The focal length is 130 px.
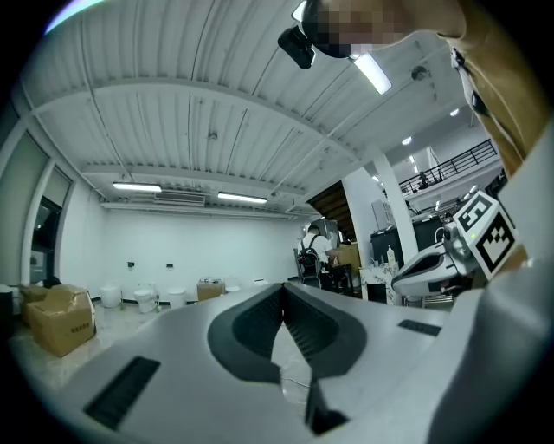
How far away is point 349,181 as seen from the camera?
9.177 ft

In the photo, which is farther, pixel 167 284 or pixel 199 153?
pixel 167 284

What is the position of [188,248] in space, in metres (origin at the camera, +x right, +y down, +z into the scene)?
(-2.442, 0.749, 3.023)

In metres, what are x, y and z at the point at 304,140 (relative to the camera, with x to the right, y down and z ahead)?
(0.396, -1.311, 1.917)

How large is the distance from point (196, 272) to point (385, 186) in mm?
4466

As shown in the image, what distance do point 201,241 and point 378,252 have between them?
163.53 inches

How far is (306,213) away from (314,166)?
227.7 cm

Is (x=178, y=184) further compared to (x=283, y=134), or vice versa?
(x=178, y=184)

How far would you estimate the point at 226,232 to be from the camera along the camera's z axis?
368.1cm

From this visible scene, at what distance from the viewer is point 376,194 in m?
3.551

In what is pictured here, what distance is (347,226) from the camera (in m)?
3.979

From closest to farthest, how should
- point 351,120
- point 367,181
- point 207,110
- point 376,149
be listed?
point 207,110, point 351,120, point 376,149, point 367,181

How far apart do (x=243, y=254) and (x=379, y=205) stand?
402.4 cm

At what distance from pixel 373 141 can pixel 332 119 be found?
3.065 feet

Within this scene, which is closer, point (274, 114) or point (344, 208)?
point (274, 114)

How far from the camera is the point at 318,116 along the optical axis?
59.35 inches

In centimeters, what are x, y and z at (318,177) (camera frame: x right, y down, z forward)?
(89.0, -100.6, 290.2)

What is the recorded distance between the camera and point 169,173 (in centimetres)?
191.7

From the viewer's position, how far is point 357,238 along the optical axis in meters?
2.403

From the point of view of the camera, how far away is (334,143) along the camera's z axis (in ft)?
5.801

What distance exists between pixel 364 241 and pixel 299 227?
2.923 metres

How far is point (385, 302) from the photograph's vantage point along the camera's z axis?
124.4cm

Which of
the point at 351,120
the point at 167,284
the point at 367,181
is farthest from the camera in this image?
the point at 367,181
